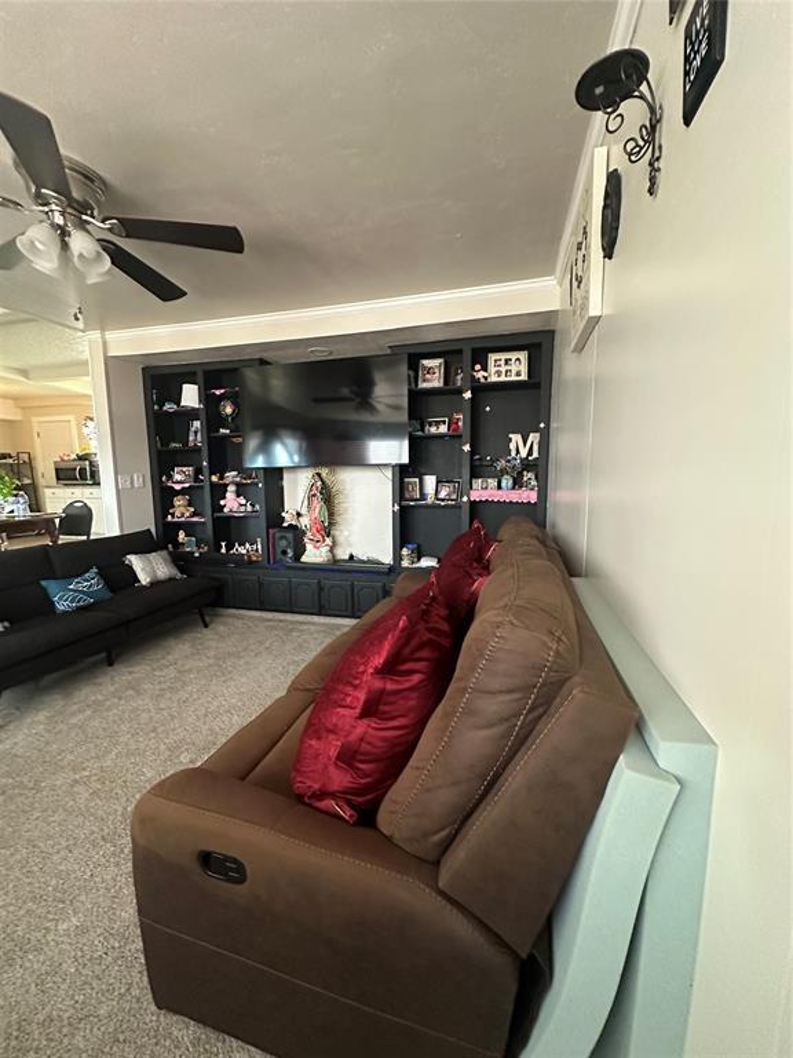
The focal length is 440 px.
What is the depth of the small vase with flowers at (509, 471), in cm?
340.2
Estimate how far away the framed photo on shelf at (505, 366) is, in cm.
330.9
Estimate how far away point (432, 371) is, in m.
3.514
